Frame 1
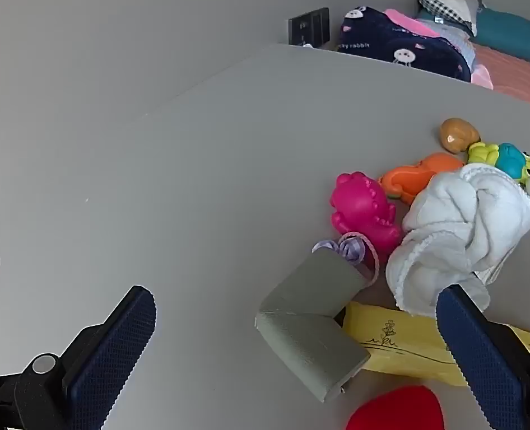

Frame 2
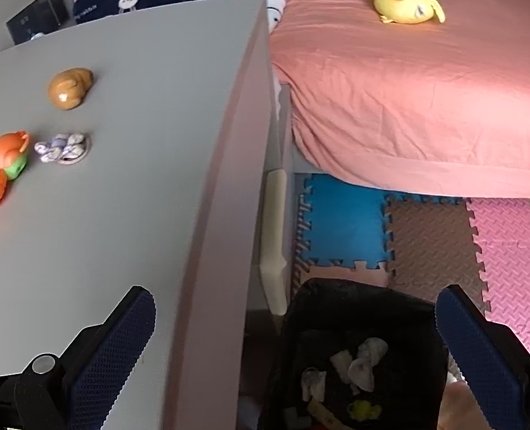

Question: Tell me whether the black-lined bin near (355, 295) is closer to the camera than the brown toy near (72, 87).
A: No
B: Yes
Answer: A: No

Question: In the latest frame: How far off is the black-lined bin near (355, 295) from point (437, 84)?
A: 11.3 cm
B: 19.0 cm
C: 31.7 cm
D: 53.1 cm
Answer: D: 53.1 cm

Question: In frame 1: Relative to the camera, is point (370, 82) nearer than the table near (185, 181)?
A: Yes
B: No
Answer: B: No

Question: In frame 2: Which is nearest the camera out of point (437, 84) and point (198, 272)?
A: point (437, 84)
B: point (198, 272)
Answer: B: point (198, 272)

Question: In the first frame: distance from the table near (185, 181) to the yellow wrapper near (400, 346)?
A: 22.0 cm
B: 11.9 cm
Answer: A: 22.0 cm

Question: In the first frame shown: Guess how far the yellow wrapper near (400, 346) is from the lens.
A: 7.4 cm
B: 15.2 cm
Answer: B: 15.2 cm

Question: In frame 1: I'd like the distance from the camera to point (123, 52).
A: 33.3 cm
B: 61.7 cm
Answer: A: 33.3 cm

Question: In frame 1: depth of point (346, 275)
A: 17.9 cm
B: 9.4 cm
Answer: A: 17.9 cm

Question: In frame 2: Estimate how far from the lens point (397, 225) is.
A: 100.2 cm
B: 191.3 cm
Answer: A: 100.2 cm

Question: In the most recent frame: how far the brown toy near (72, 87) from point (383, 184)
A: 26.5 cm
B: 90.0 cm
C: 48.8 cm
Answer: B: 90.0 cm

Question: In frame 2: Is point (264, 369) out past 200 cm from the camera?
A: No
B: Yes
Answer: A: No

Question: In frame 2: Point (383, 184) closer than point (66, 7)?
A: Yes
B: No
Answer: B: No

